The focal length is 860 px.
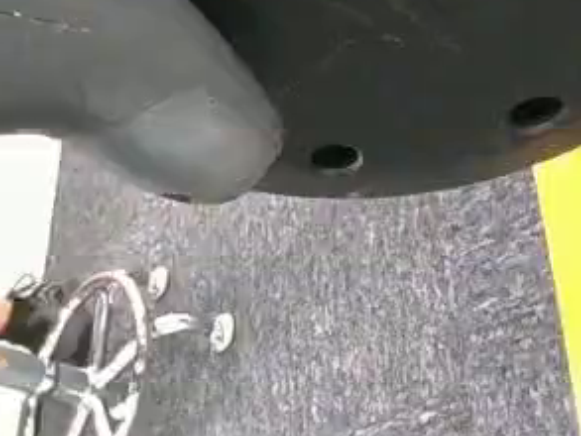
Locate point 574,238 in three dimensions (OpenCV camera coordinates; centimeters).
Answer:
(10.1, 0.8, 31.0)

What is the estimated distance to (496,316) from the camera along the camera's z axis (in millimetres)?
315

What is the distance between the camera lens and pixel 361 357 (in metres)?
0.341

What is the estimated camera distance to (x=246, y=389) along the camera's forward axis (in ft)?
1.229

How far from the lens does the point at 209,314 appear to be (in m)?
0.401

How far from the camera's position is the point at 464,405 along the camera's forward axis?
312mm

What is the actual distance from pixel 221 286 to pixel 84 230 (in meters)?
0.121

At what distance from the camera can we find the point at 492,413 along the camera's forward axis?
30.6cm

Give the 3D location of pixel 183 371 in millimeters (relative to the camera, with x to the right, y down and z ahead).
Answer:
(-51, 74, 403)

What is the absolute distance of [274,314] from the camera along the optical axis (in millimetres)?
375

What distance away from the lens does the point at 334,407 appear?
34.4cm

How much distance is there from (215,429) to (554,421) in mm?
154

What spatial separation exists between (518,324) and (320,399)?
0.088 meters

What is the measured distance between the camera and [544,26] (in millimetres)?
96

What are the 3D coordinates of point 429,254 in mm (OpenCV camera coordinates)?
(54, 15, 338)
